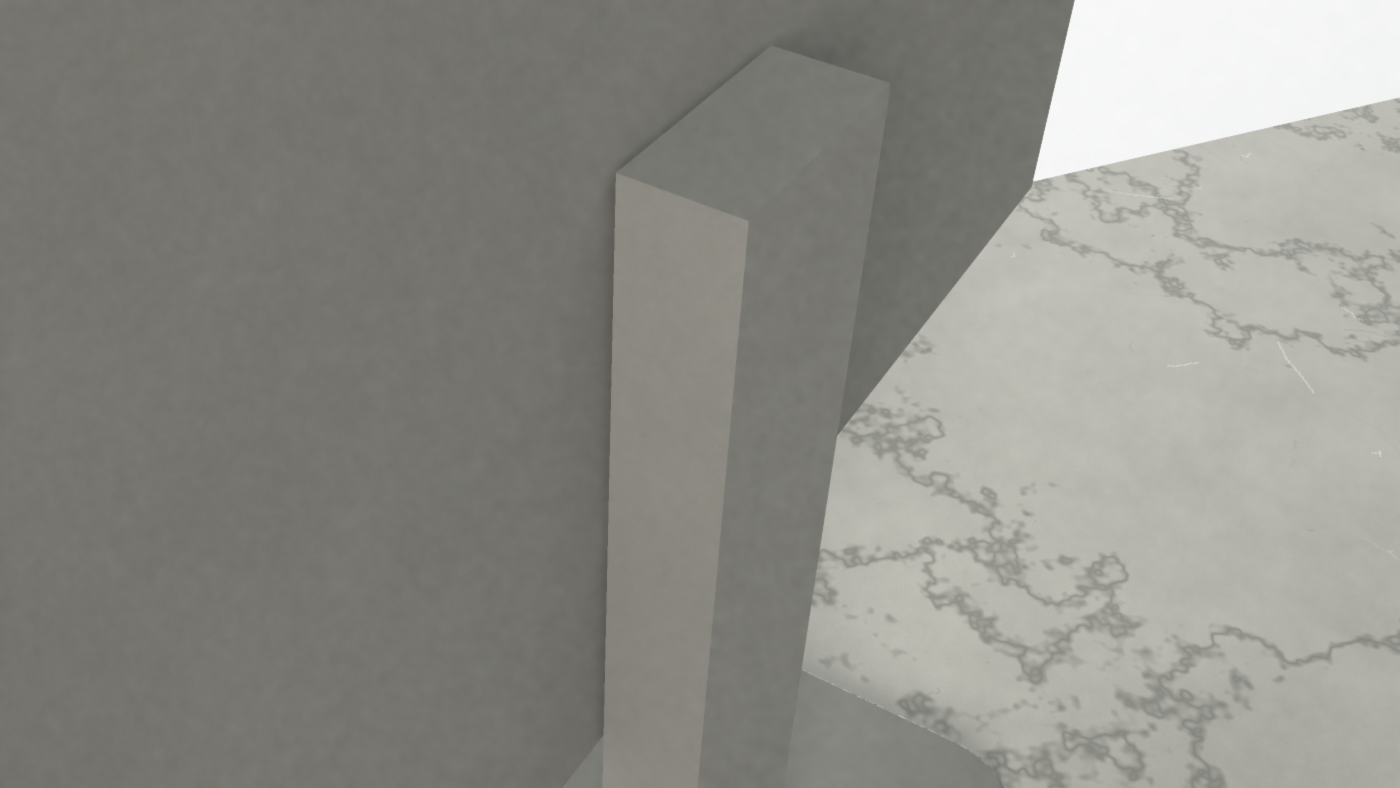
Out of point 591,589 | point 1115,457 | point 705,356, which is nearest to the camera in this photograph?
point 705,356

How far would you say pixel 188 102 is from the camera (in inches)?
6.28

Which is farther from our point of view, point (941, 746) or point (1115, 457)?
point (1115, 457)

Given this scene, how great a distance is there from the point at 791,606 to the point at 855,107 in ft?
0.43

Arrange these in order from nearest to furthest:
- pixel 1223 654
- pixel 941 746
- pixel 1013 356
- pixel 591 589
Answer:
pixel 591 589, pixel 941 746, pixel 1223 654, pixel 1013 356

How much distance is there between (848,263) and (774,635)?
9.9 centimetres

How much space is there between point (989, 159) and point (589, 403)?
0.24m

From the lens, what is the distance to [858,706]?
0.51 metres

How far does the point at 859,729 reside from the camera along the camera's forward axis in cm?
49.9

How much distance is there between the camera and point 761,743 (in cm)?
37.6

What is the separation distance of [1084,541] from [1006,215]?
0.14 m

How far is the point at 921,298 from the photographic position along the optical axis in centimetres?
46.3

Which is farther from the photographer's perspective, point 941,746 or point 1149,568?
point 1149,568

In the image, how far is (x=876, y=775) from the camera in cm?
48.5

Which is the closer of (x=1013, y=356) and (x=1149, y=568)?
(x=1149, y=568)

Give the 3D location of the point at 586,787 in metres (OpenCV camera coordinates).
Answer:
(-0.036, 0.124, 0.476)

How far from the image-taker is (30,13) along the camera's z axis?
0.452ft

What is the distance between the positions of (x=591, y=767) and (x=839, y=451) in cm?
19.0

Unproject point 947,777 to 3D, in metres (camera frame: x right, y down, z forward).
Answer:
(0.080, 0.124, 0.486)

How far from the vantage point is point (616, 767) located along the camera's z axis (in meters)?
0.35

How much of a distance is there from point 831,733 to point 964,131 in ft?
0.66

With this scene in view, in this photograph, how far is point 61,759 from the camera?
0.18m

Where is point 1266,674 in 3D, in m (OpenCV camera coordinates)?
(0.203, 0.100, 0.540)
